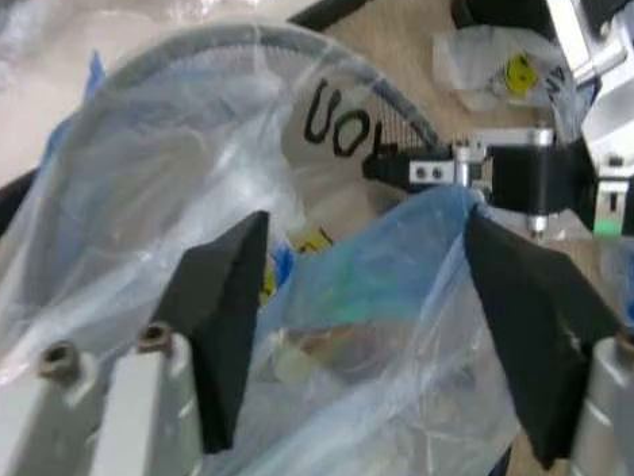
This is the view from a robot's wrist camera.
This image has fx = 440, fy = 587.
Report the depth difference of the point at x=513, y=91 with respect to the point at x=214, y=46. In cm, please. Reply in plain English.
The front-to-back separation from the point at x=214, y=46 back to the point at x=513, y=91 is 52.5 centimetres.
quick q: the point at x=429, y=37 farther from cam than the point at x=188, y=87?
yes
How much distance separates the camera from the point at x=192, y=96 in cm? Reply in plain English.
The distance between the lens and the point at x=192, y=96 is 22.5 centimetres.
How distant is the point at x=214, y=46 from the point at x=188, y=87 in cm? Reply in plain English.
The vector from the point at x=188, y=87 to the point at x=214, y=46 has a length of 2.3 centimetres.
